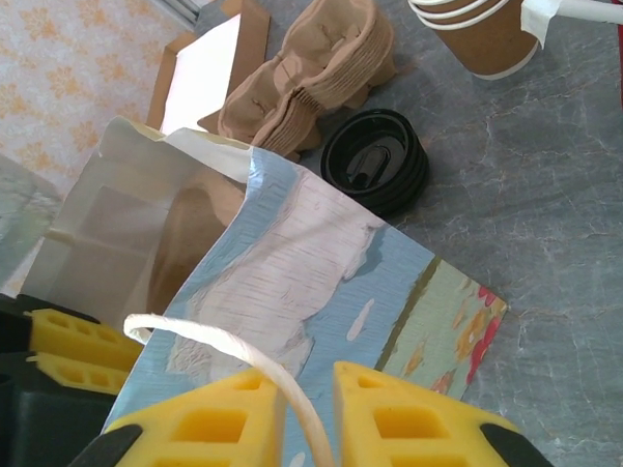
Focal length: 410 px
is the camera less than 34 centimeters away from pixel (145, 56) no
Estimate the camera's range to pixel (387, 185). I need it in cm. about 33.3 centimeters
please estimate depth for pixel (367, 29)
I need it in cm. about 36.2 centimeters
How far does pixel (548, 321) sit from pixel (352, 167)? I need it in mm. about 203 millimeters
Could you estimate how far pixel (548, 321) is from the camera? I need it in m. about 0.287 meters
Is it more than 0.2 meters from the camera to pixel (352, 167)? yes
